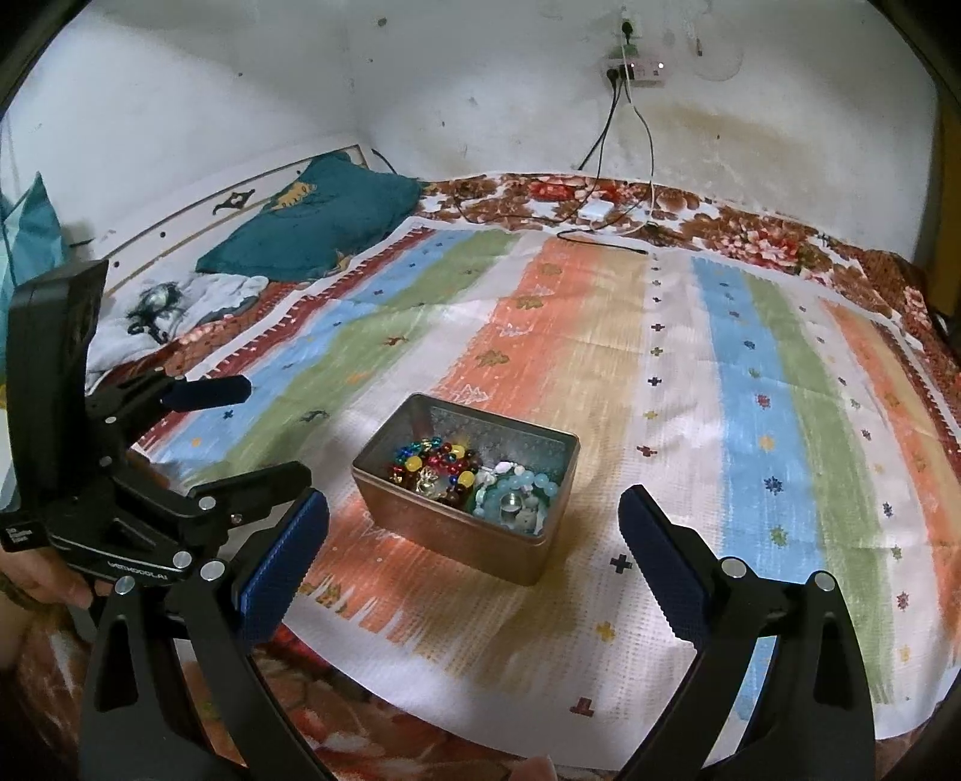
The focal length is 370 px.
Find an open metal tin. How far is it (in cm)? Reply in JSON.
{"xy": [457, 544], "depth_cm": 23.3}
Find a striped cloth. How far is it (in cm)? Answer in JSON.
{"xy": [691, 385], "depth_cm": 36.9}
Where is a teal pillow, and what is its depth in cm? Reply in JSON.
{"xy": [313, 223], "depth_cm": 73.4}
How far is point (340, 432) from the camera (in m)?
0.352
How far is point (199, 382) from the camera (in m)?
0.174
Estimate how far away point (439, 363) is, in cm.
43.9
